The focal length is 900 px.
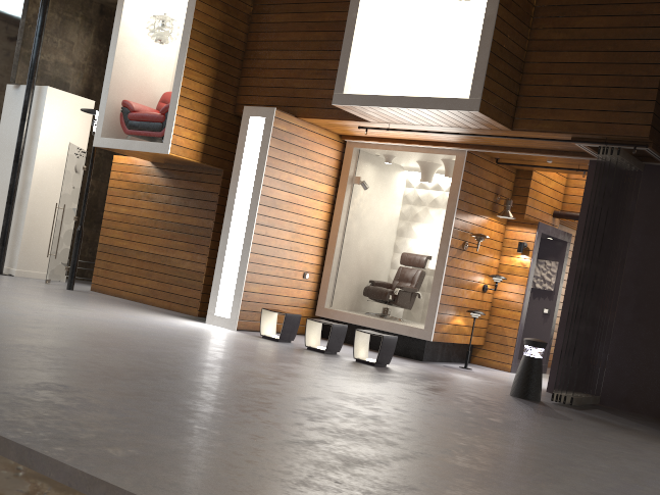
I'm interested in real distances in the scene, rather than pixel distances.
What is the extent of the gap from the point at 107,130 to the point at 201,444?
9311 mm

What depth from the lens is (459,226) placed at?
1276 cm

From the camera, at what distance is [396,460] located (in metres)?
5.44

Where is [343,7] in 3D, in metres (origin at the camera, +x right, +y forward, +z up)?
(0.18, 12.52, 3.27)

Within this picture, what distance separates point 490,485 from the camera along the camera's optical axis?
5.24 m

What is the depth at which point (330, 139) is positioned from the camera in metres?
13.5

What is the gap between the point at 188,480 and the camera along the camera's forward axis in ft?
13.5

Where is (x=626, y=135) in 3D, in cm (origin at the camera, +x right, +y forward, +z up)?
(325, 1011, 123)

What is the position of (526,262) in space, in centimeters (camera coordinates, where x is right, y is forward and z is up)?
(296, 1374, -24)

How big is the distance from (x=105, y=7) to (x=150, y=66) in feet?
11.3

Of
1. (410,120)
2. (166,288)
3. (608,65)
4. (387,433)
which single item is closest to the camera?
(387,433)

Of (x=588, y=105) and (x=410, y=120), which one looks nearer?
(x=588, y=105)

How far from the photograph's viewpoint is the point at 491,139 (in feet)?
38.5

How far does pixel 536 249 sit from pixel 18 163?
8423mm

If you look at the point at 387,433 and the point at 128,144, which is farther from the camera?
the point at 128,144

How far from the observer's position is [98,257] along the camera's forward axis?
1474 cm

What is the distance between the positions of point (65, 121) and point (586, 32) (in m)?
8.83

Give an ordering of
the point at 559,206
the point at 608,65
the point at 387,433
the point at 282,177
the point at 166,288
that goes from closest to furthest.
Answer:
the point at 387,433 → the point at 608,65 → the point at 282,177 → the point at 166,288 → the point at 559,206

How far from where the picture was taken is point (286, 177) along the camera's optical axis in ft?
41.8

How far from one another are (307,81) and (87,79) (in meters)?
5.65

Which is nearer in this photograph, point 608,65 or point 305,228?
point 608,65

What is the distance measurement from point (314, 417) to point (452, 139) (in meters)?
6.64

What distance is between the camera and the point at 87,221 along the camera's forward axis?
1690cm
